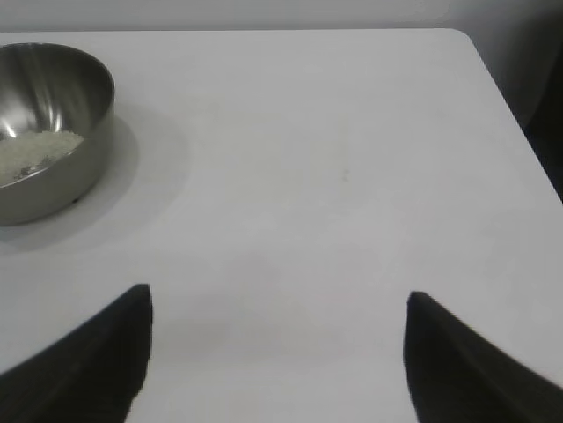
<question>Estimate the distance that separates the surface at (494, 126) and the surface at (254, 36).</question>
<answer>~35 cm</answer>
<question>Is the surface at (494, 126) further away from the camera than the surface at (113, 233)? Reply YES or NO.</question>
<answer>YES</answer>
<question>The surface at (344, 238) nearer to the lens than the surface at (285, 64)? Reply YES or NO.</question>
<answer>YES</answer>
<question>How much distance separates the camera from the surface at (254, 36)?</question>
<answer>~66 cm</answer>
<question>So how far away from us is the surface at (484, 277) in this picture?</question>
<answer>~38 cm</answer>
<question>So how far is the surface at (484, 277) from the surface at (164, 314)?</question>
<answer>~26 cm</answer>
